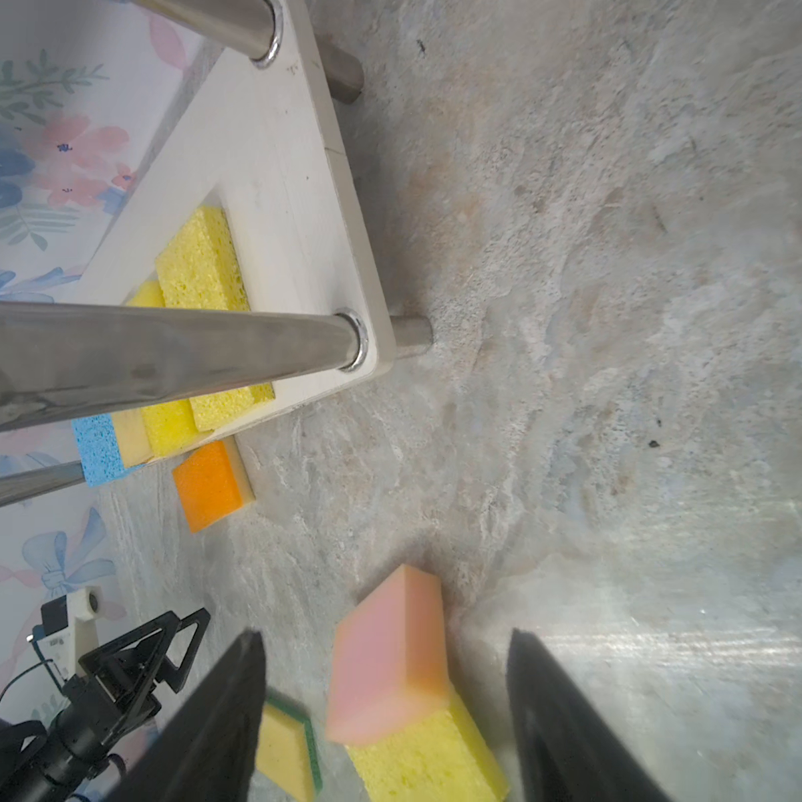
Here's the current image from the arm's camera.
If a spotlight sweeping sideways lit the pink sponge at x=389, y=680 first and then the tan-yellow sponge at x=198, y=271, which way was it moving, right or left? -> left
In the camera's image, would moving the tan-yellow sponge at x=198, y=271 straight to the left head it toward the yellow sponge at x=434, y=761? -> no
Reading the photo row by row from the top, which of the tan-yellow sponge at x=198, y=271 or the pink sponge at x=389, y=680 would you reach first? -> the tan-yellow sponge
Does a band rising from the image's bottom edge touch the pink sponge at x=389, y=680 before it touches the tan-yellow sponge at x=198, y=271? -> yes
